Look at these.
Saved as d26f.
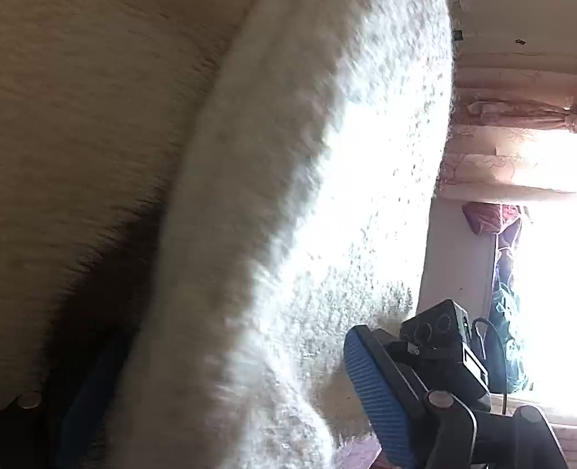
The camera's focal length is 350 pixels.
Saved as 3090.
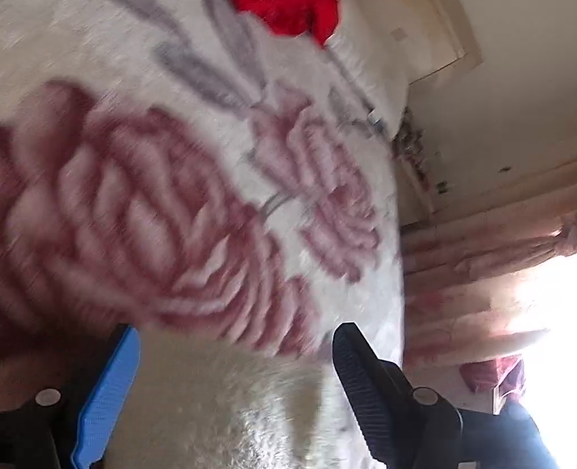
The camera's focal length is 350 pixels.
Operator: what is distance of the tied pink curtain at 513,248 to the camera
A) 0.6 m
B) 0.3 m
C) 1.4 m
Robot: C
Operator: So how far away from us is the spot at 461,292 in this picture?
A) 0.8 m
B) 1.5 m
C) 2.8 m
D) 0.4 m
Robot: B
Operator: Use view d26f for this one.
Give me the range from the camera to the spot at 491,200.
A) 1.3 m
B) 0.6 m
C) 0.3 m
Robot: A
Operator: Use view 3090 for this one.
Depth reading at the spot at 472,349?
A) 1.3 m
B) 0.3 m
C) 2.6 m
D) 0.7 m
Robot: A
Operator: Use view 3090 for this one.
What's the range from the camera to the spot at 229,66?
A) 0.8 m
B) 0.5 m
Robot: B
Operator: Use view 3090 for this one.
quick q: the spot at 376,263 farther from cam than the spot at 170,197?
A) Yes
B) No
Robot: A
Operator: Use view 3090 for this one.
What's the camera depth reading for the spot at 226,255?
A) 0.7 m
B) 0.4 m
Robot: B
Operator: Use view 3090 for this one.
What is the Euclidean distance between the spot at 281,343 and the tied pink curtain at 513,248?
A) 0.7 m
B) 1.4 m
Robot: B
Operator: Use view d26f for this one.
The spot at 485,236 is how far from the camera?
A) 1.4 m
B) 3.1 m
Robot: A
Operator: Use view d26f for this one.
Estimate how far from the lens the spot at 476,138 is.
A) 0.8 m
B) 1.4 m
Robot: B
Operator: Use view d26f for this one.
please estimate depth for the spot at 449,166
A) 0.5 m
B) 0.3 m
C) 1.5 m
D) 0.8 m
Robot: C
